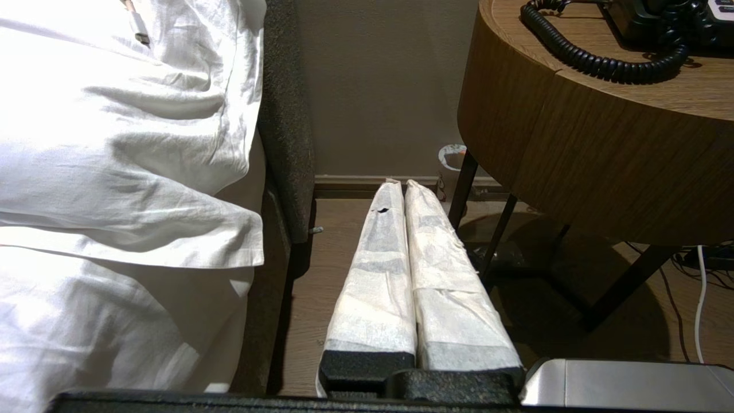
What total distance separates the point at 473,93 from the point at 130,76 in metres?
0.36

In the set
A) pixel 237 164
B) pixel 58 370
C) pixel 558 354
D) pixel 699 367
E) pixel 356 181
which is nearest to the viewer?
pixel 58 370

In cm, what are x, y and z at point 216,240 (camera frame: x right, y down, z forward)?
(-12.2, 2.3, 29.2)

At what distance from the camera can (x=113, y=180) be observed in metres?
0.24

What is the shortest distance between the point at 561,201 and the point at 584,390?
0.25m

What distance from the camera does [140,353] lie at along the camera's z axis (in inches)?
10.69

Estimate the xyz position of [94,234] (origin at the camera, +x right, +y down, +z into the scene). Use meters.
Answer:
(-0.186, 0.017, 0.247)

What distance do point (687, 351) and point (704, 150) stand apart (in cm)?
67.7

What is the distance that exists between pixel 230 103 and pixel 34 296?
0.802 feet

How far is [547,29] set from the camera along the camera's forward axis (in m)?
0.37

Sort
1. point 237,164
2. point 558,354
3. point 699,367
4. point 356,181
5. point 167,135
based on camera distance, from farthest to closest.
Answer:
point 356,181, point 558,354, point 699,367, point 237,164, point 167,135

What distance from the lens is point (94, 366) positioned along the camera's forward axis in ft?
0.76

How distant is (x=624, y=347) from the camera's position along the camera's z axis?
75.3 centimetres

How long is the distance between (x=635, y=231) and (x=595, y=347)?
489 mm

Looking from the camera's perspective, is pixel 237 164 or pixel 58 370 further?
pixel 237 164

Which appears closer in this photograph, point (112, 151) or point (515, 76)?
point (112, 151)

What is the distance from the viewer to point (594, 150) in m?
0.34

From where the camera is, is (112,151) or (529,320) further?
(529,320)

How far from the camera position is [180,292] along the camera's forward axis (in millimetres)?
307

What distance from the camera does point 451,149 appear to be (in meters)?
0.91

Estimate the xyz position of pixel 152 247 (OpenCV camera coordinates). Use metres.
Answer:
(-0.159, 0.027, 0.267)

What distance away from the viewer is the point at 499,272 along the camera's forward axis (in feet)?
2.74

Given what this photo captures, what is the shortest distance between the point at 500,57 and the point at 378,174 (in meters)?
0.64
